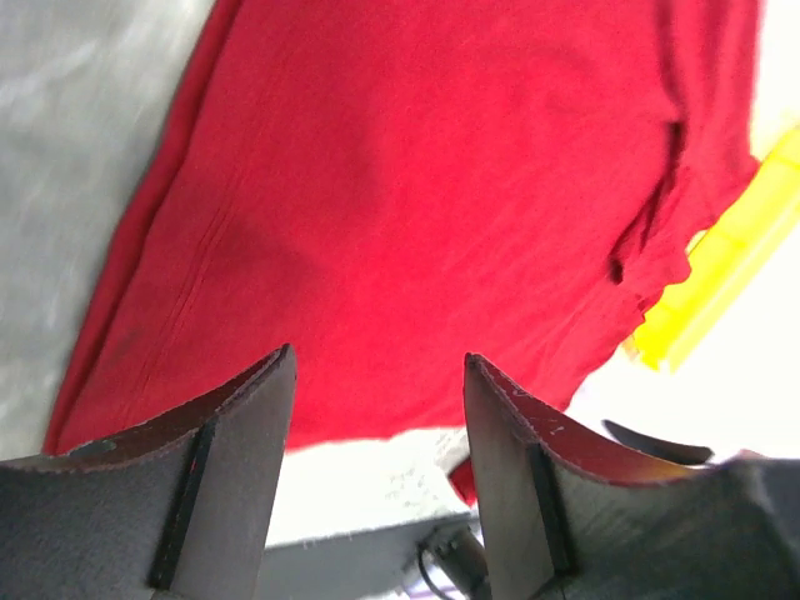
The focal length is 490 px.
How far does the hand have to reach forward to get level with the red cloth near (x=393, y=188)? ~9.1 cm.
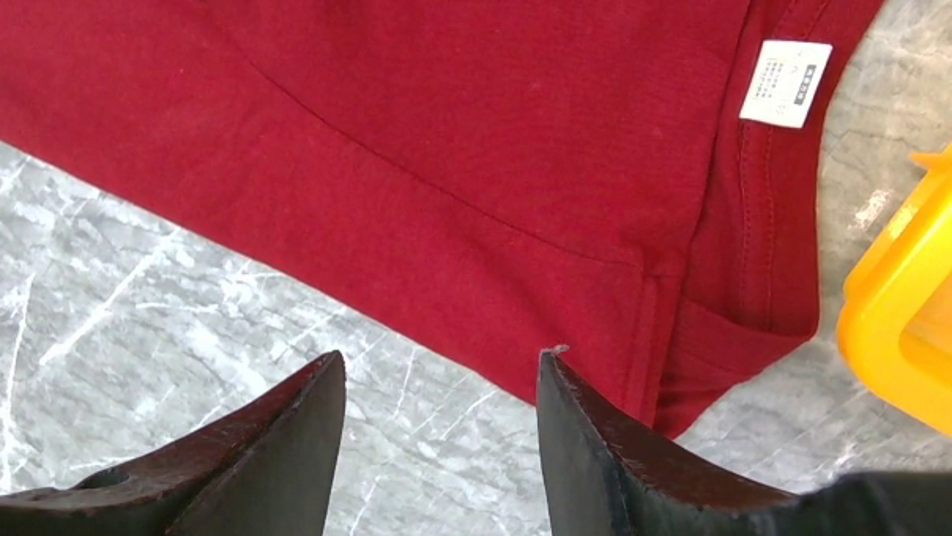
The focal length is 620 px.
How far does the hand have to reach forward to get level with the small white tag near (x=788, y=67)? ~10.7 cm.
